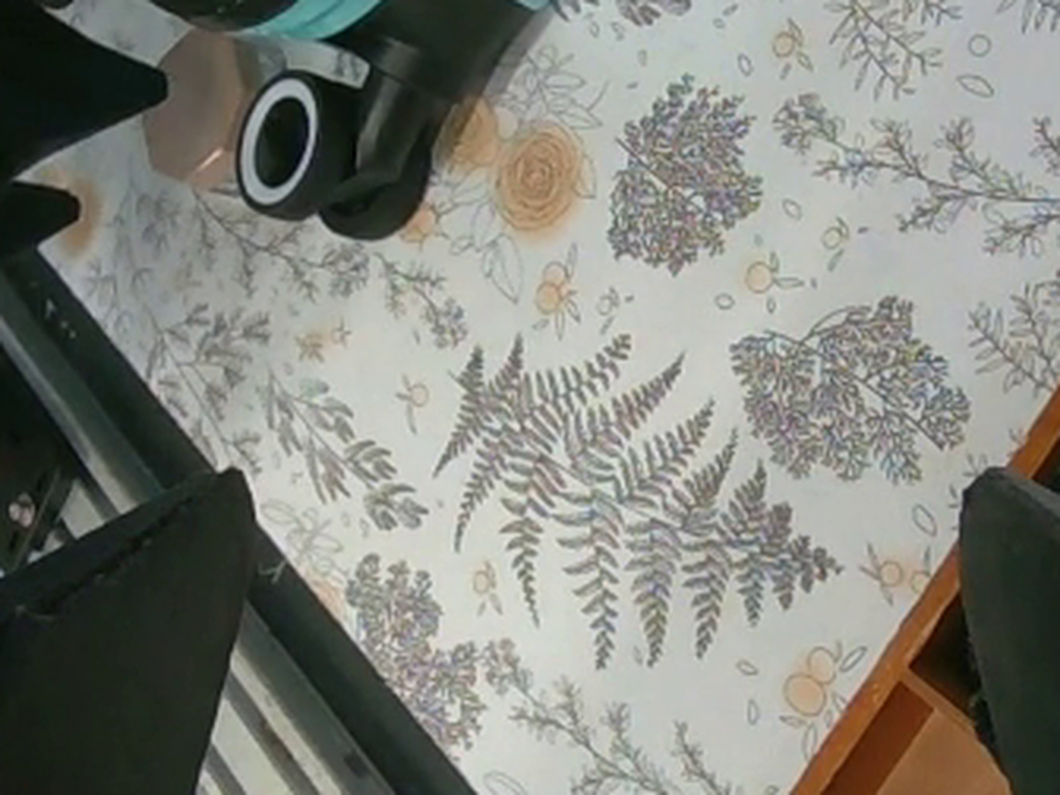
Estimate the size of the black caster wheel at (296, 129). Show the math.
Physical span: about 5.2 cm
Edges: (296, 74), (296, 219)
Apparent span = 219 - 74 = 145 px
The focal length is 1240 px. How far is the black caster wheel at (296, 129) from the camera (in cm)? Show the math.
Depth = focal length * physical span / apparent span = 1240 * 5.2 / 145 = 44.5 cm
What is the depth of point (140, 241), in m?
0.57
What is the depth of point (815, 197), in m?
0.37
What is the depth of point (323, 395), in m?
0.48
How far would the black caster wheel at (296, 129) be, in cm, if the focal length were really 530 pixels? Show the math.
Depth = focal length * physical span / apparent span = 530 * 5.2 / 145 = 19.0 cm
